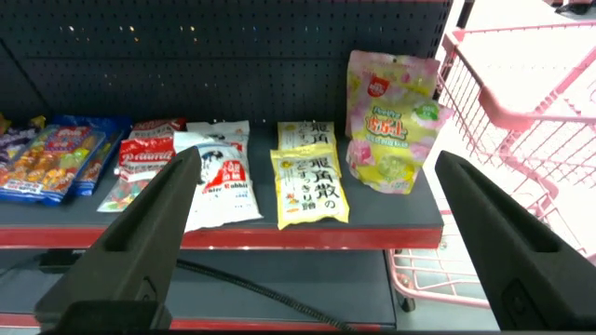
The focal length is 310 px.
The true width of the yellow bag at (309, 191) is 0.118m.
